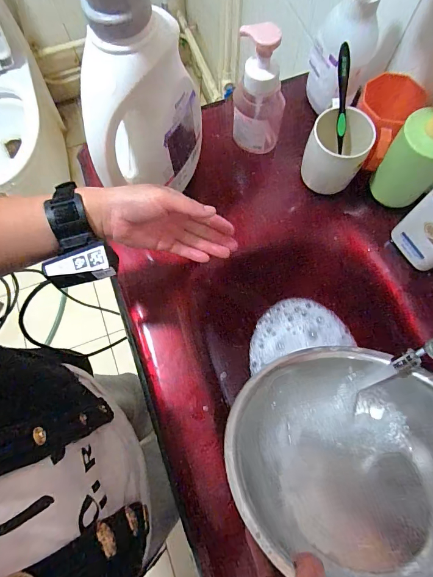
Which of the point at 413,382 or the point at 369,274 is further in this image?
the point at 369,274

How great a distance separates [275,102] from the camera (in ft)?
1.599

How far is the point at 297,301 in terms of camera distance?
592mm

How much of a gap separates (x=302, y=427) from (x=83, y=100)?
1.512 ft

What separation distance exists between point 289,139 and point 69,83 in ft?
4.570

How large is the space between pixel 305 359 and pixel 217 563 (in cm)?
25.6

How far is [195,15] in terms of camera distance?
1406 millimetres

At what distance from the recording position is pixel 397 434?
17.66 inches

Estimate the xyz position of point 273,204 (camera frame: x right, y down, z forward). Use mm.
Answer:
(103, -152, 615)

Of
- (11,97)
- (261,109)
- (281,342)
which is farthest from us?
(11,97)

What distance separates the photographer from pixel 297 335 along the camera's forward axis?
58.1 cm

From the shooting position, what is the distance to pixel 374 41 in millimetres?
464

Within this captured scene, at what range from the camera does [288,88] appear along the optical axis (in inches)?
24.13

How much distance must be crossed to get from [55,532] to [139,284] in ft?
1.134

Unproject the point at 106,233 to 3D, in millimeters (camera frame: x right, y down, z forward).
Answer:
(-116, -58, 362)

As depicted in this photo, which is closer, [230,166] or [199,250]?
[199,250]

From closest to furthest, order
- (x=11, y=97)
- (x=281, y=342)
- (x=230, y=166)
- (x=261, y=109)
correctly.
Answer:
(x=261, y=109) → (x=281, y=342) → (x=230, y=166) → (x=11, y=97)

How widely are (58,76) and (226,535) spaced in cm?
179.0

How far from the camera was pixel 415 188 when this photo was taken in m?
0.472

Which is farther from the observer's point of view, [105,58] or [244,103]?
[244,103]

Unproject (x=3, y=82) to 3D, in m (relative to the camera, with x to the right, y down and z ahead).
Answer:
(-0.734, -0.709, 1.178)

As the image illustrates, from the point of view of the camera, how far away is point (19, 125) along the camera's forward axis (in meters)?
1.287

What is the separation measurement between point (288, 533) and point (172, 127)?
0.485 meters
